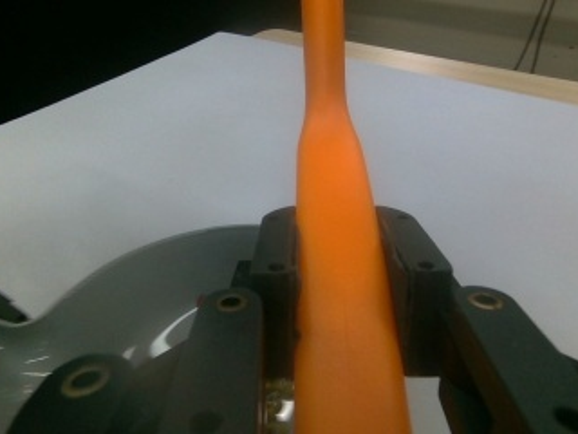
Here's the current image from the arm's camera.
Please tell me the depth of the spot at pixel 569,319 as seen from the camera.
Options: 11.4 centimeters | 18.0 centimeters | 7.3 centimeters | 28.3 centimeters
Answer: 18.0 centimeters
Between the pan seen at 143,279 and the spot at pixel 121,252, which is at greater depth?
Options: the pan seen at 143,279 | the spot at pixel 121,252
Answer: the spot at pixel 121,252
Distance of the spot at pixel 550,109 from the lens?
Options: 53.1 centimeters | 88.3 centimeters | 31.9 centimeters | 19.2 centimeters
Answer: 31.9 centimeters
How far would I have to move to get from the pan seen at 143,279 to the spot at pixel 548,223 in a straight line?
Options: 22.7 centimeters | 47.7 centimeters
Answer: 22.7 centimeters
How far into the scene is the spot at pixel 495,275, counting from the camera?
Options: 35.1 centimeters | 20.3 centimeters | 6.8 centimeters | 11.7 centimeters
Answer: 20.3 centimeters
Can you tell if the spot at pixel 22,134 is more than 50 centimeters away from the camera?
Options: Yes | No
Answer: No
what is the distance from camera to the spot at pixel 548,223 minus the distance to the spot at pixel 130,351
Options: 1.9 centimeters | 3.9 centimeters
Answer: 3.9 centimeters
